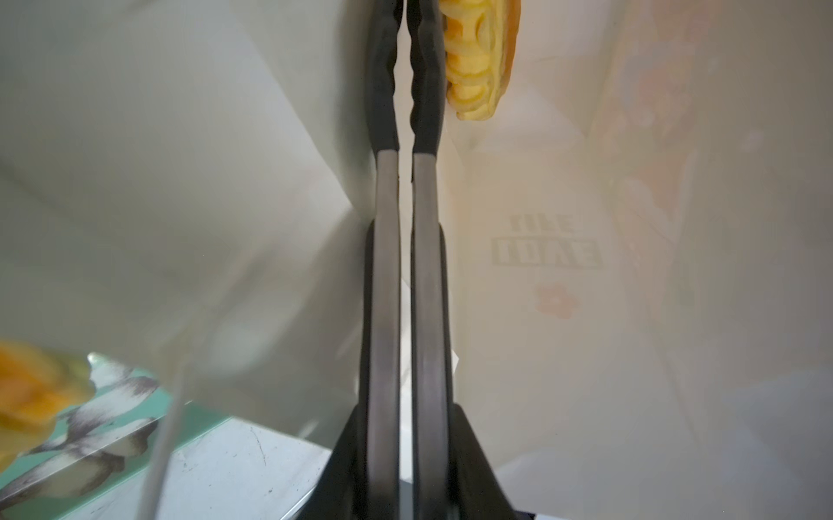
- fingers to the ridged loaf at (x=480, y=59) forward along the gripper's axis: 14.3 cm.
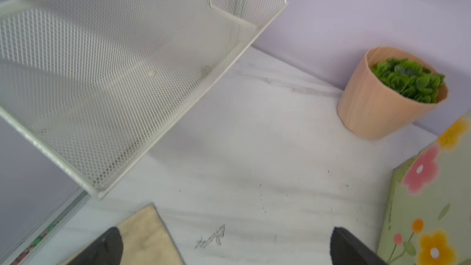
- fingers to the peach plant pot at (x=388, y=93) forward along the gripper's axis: 24.5 cm.
